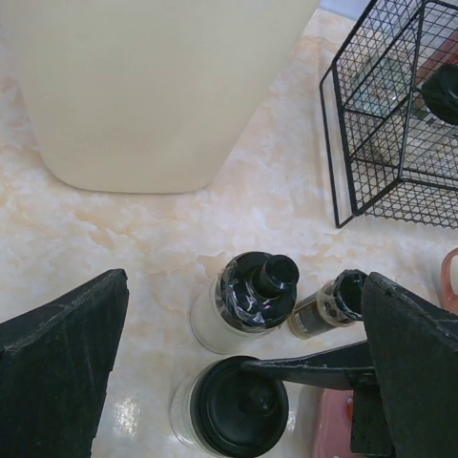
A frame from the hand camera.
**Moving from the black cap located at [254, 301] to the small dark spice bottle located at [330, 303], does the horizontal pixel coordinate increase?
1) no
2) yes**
2)

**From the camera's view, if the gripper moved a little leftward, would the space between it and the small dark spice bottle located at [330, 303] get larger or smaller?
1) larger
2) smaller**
1)

